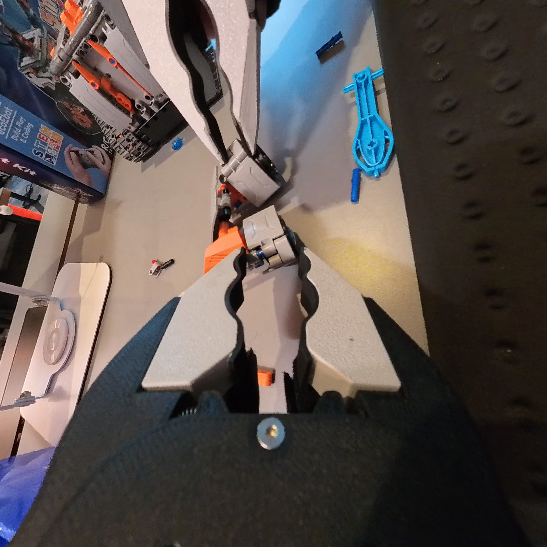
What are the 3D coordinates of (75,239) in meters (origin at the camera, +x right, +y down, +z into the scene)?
(-0.335, -0.058, 0.389)

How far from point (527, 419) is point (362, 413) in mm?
85

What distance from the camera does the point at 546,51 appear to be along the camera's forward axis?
0.11 meters

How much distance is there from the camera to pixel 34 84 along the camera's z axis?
303 mm

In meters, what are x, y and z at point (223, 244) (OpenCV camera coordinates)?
(-0.034, -0.019, 0.155)

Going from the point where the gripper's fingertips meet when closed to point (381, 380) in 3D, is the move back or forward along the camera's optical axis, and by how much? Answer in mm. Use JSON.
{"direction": "back", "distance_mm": 88}

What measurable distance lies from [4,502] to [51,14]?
0.56 m

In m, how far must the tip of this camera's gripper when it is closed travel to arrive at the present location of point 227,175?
0.07

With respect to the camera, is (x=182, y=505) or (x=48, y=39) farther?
(x=48, y=39)

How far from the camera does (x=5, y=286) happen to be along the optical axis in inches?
11.67

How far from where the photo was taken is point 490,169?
0.370ft

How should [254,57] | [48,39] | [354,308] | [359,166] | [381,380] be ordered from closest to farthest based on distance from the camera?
[381,380] < [354,308] < [254,57] < [359,166] < [48,39]

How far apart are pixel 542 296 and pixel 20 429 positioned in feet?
1.91

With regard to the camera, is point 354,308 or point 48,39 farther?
point 48,39

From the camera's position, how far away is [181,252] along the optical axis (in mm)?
246

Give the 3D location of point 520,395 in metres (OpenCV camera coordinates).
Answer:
(0.099, 0.049, 0.092)

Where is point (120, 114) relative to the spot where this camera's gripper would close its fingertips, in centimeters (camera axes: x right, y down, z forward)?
(-17.3, -16.4, 10.8)

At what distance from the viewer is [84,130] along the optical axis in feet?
1.15

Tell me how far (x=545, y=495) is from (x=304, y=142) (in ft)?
0.78

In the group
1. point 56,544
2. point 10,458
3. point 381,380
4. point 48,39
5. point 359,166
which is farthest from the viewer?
point 48,39

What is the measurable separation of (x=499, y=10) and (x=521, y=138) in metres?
0.08

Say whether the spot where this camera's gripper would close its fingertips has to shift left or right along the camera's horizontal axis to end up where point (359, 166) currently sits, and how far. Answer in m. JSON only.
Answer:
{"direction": "right", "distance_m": 0.062}

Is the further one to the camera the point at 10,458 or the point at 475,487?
the point at 10,458

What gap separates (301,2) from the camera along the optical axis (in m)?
0.24

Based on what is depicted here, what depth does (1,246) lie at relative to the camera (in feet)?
3.43

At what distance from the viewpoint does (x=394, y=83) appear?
0.505 feet

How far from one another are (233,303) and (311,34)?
28.0cm
